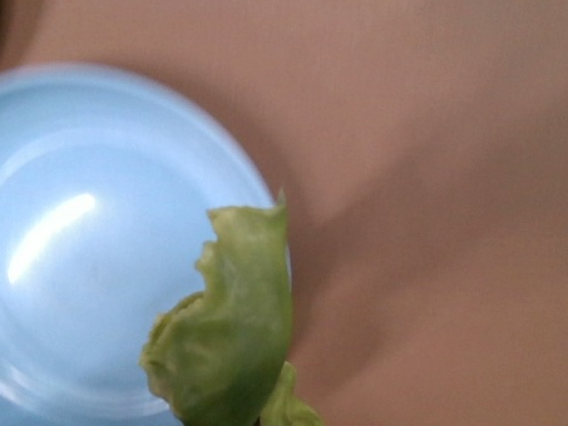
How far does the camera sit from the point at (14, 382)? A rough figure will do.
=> 25 cm.
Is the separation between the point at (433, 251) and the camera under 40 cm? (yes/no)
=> Yes.
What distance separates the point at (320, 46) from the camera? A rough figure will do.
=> 23 cm.
